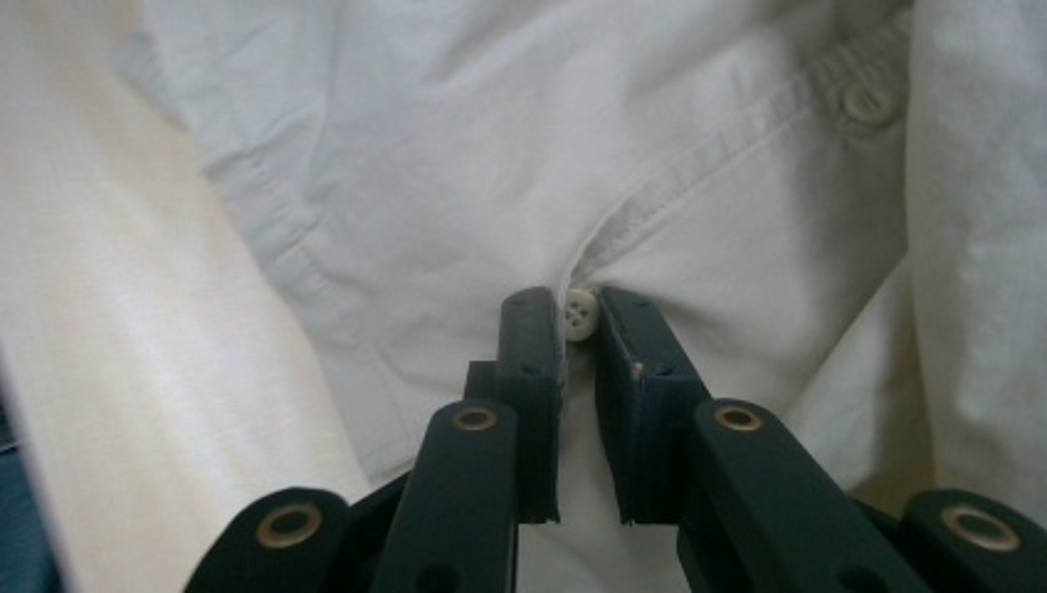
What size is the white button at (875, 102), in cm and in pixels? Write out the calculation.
Real size ≈ 1.2 cm
Endpoints: (843, 102), (897, 102)
Size in the image = 897 − 843 = 54 px
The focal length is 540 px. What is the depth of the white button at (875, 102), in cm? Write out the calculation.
Distance from the camera = focal length × real size / size in the image = 540 × 1.2 / 54 = 12.0 cm
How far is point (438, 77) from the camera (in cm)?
13.3
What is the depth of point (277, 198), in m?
0.138
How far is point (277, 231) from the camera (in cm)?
13.7
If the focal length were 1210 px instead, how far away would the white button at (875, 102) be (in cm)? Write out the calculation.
Distance from the camera = focal length × real size / size in the image = 1210 × 1.2 / 54 = 26.9 cm
